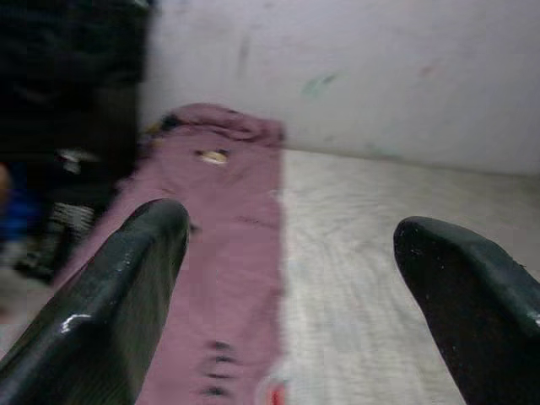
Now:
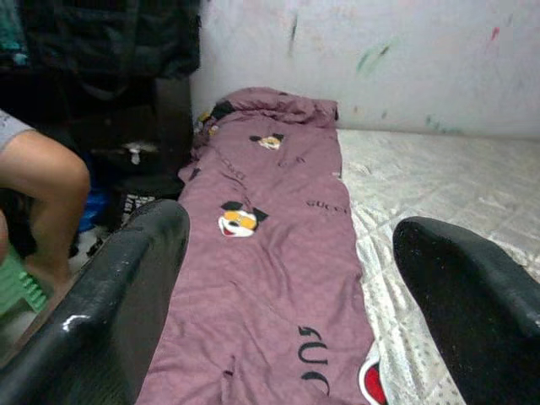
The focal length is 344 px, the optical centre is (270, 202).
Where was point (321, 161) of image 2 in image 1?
[262, 179]
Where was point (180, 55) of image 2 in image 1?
[123, 65]
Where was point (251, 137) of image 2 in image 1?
[194, 152]
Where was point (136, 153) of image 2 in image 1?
[74, 161]
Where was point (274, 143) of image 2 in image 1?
[218, 159]
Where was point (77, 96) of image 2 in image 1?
[7, 97]
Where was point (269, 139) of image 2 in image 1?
[213, 155]
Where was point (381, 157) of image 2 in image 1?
[322, 178]
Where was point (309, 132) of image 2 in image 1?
[254, 150]
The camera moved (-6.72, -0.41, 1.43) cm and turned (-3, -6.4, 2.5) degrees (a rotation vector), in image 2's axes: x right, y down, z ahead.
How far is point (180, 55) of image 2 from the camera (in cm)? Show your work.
In image 1: (123, 65)
Lens distortion: small
Without the rotation = (123, 65) rotated by (3, 6.4, -2.5) degrees = (158, 56)
Parallax in x = 158 - 180 = -22 px
Pixels from centre = 158 - 270 = -112 px
Depth = (focal length * move right - pixels from centre * move ahead) / parallax = (344 * (-6.72) - (-112) * 1.43) / (-22) = (-2311.68 - (-160.16)) / (-22) = -2151.52 / (-22) = 97.8 cm
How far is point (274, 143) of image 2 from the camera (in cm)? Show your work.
In image 1: (218, 159)
Lens distortion: small
Without the rotation = (218, 159) rotated by (3, 6.4, -2.5) degrees = (254, 143)
Parallax in x = 254 - 274 = -20 px
Pixels from centre = 254 - 270 = -16 px
Depth = (focal length * move right - pixels from centre * move ahead) / parallax = (344 * (-6.72) - (-16) * 1.43) / (-20) = (-2311.68 - (-22.88)) / (-20) = -2288.8 / (-20) = 114.4 cm
